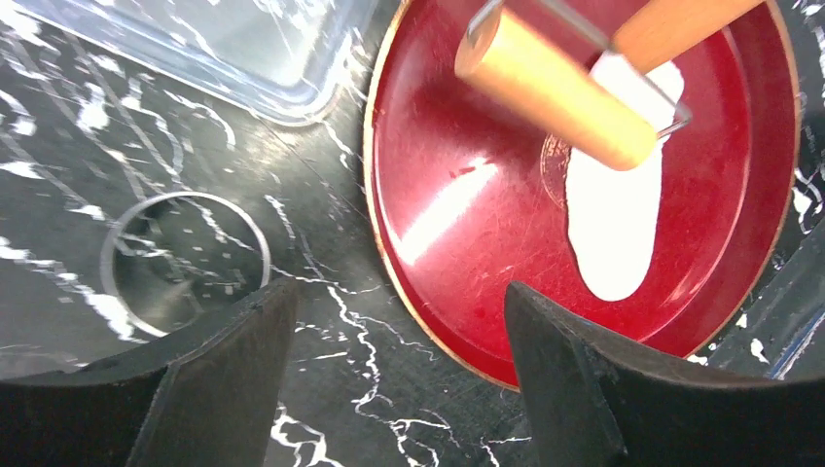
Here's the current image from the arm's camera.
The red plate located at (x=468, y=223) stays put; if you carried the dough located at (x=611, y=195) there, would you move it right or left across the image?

left

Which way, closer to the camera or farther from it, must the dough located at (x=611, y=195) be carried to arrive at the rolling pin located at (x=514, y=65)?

closer

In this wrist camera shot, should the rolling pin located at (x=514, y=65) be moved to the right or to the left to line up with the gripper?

left

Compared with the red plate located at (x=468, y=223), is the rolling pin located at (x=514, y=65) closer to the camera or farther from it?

closer

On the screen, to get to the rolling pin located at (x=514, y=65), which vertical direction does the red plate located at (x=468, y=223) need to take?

up

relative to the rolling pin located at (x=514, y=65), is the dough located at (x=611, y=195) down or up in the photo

down

